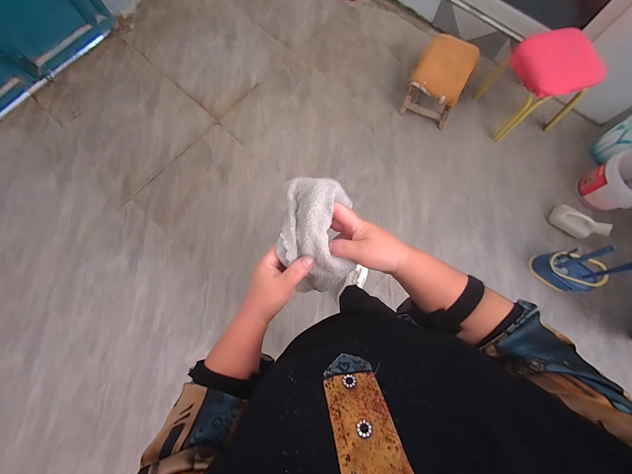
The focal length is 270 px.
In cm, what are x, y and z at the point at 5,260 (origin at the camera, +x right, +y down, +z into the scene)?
(-138.4, 10.4, 118.7)

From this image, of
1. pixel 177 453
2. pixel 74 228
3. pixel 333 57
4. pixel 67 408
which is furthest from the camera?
pixel 333 57

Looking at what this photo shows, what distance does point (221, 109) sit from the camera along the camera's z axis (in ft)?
4.566

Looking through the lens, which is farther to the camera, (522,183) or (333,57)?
(333,57)

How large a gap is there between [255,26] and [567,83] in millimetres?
1510

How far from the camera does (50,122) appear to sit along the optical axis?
1.347 meters

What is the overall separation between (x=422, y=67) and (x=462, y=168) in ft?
1.665

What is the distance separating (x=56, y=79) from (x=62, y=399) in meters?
1.592

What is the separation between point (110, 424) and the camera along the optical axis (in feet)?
3.501

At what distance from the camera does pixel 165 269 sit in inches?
46.97

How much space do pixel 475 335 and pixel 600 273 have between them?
44.66 inches

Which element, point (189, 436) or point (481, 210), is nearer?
point (189, 436)

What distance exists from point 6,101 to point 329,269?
196.8 cm

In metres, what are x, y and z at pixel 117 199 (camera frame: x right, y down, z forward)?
(-0.947, -0.179, 1.270)

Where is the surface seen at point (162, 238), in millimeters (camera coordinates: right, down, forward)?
(-708, 7, 1232)

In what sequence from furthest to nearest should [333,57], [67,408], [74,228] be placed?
[333,57] → [74,228] → [67,408]

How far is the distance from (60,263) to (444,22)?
7.302 feet

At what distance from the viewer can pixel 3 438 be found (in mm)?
1029

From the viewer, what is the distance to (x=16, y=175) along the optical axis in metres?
1.263

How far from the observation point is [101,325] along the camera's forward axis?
1.138 metres

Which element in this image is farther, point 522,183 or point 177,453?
point 522,183

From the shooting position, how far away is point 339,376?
22.2 centimetres

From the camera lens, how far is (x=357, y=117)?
4.445 ft
